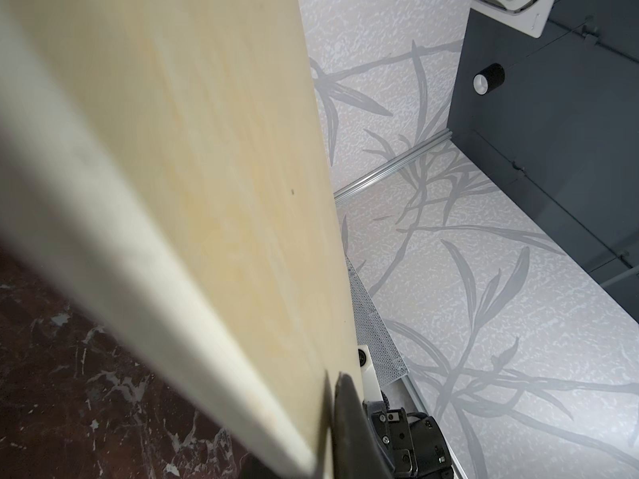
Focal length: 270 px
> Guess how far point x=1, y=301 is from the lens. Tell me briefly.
The distance from the camera to point x=1, y=301 is 27.8 centimeters.
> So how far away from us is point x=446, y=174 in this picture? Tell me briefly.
In this image, the depth of point x=446, y=174 is roughly 100.1 centimeters.
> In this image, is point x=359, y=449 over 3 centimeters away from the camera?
Yes
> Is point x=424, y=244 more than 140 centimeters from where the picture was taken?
No
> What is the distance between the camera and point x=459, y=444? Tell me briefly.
Point x=459, y=444 is at a depth of 68.5 centimeters.
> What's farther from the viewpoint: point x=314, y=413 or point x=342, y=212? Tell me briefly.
Between point x=314, y=413 and point x=342, y=212, the greater distance from the camera belongs to point x=342, y=212.
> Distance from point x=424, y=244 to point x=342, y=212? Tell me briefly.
Measured in 3D, the distance from point x=342, y=212 to point x=424, y=244 is 31.5 centimeters.
